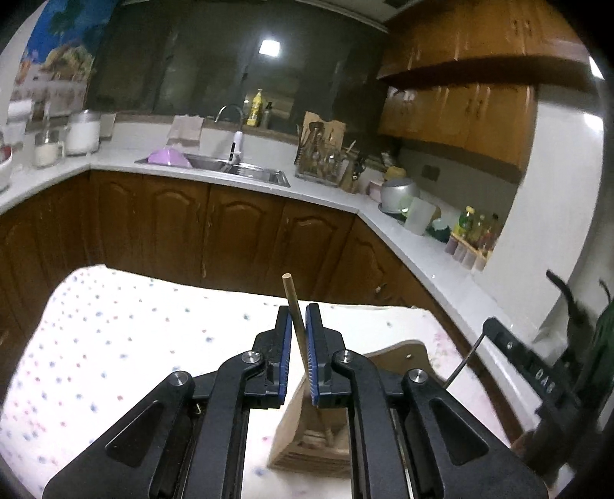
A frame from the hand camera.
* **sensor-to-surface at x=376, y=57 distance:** 1.312m
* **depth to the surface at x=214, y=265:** 1.181m
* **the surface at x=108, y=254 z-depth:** 1.050m
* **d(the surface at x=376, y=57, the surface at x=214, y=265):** 1.931m
